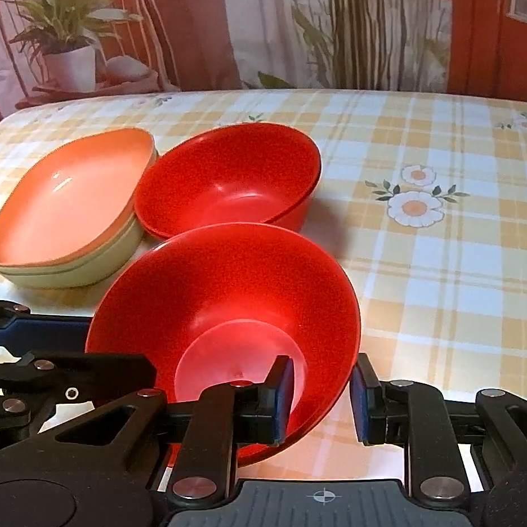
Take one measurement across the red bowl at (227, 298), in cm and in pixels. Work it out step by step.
Physical span: about 8.3 cm
Edge pixels: (202, 390), (273, 226)
Apparent span = sqrt((273 - 202)^2 + (390 - 226)^2) = 179 px
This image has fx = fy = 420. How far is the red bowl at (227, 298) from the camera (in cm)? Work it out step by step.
Depth = focal length * physical span / apparent span = 420 * 8.3 / 179 = 19.5 cm
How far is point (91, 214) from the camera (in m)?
0.32
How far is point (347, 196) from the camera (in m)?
0.31
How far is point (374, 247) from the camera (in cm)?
27.3
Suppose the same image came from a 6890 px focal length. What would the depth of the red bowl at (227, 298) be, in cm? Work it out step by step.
Depth = focal length * physical span / apparent span = 6890 * 8.3 / 179 = 319.5 cm
